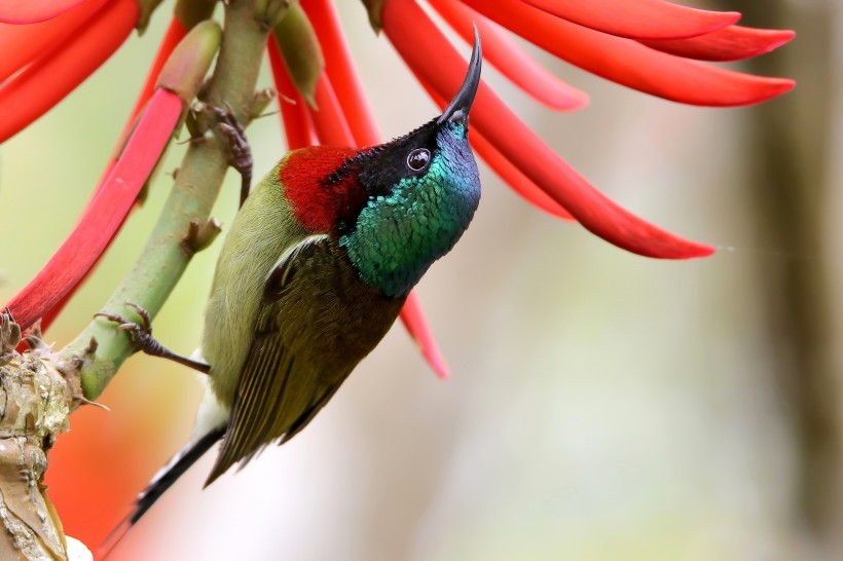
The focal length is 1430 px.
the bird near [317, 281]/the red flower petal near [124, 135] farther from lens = bird
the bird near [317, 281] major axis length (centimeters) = 10.3
